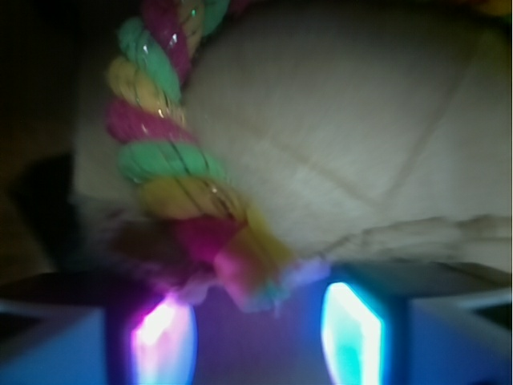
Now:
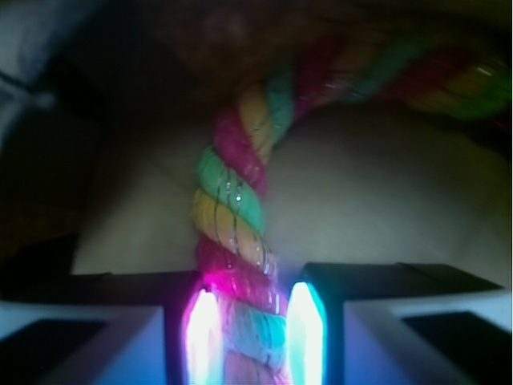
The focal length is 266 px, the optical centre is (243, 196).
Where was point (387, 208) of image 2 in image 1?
[378, 72]
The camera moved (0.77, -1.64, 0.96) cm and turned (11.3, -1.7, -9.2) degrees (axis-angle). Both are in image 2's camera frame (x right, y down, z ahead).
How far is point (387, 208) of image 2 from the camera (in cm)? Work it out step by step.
Match in image 1: (378, 72)
Lens distortion: too large to triangulate
Estimated depth ≈ 6.5 cm
